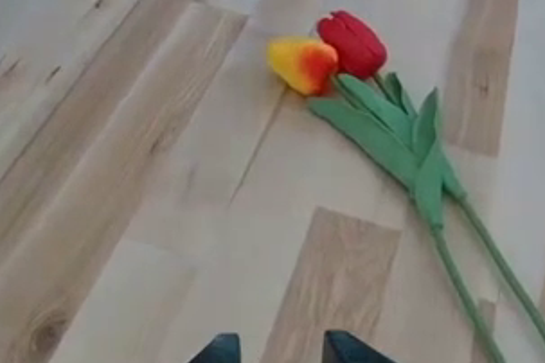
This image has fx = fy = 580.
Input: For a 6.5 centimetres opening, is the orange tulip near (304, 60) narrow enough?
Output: Yes.
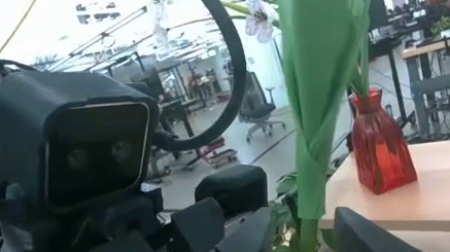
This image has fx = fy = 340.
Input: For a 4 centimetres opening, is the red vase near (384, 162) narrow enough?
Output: No.
